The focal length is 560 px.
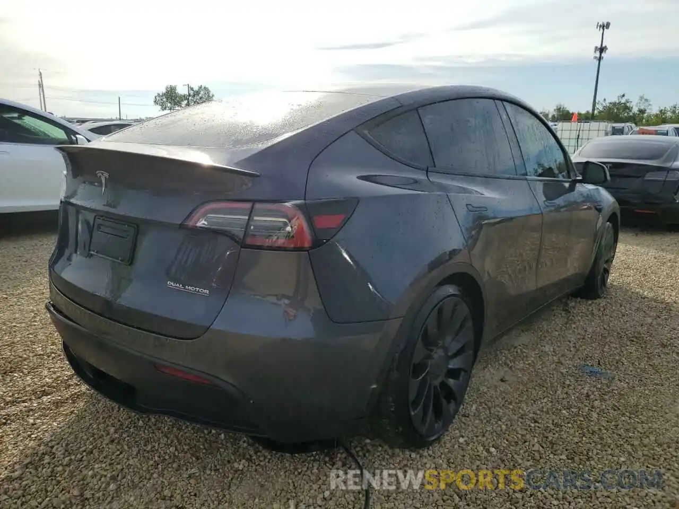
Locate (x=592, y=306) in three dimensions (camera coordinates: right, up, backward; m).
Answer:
(2.06, -0.42, -4.54)

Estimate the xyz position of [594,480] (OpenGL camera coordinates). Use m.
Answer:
(1.07, -0.95, -2.34)

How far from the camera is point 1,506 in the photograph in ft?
6.76

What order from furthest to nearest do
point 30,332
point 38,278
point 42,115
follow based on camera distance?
point 42,115, point 38,278, point 30,332

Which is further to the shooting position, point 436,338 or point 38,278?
point 38,278

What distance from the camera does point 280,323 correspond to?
6.02ft

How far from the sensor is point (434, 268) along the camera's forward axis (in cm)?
223

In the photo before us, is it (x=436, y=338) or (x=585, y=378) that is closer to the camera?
(x=436, y=338)

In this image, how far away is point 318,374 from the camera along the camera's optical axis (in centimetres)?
191

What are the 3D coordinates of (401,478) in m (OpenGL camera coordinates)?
(0.26, -0.92, -2.30)

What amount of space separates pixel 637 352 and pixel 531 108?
1737 mm

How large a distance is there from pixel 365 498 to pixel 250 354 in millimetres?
797

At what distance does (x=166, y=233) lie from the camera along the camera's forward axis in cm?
196

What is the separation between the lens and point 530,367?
11.1ft

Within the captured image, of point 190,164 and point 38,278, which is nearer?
point 190,164

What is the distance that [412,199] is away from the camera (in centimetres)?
222

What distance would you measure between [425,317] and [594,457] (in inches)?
41.4

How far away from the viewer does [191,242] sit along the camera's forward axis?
6.26 feet

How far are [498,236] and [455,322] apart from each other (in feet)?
1.75

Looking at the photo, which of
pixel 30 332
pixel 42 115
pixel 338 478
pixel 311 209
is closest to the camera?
pixel 311 209

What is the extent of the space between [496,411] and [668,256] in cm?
472

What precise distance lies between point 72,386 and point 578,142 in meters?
24.2

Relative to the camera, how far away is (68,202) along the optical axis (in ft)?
7.77
